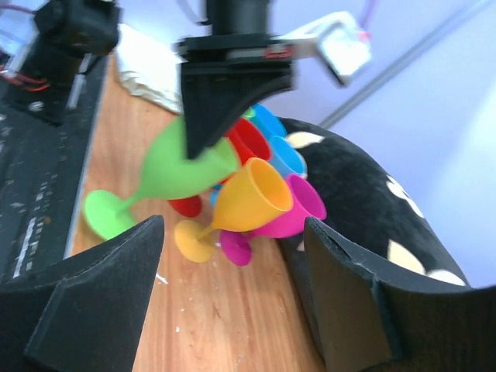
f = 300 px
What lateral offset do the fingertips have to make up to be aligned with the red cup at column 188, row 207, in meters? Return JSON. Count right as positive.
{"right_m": -0.090}

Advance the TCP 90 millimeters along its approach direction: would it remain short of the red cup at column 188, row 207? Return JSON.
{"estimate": true}

